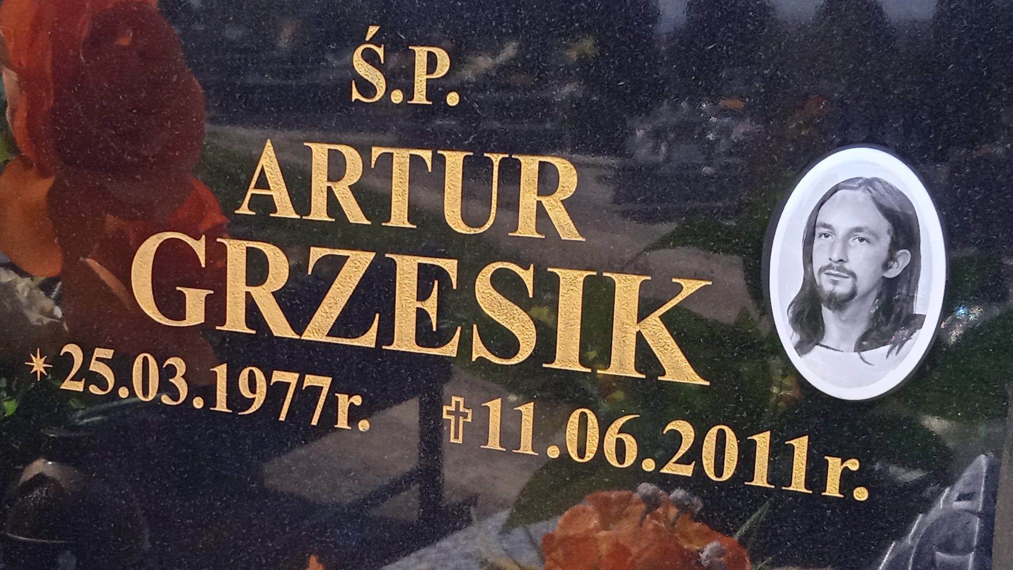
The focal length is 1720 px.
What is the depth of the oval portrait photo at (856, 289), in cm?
77.5
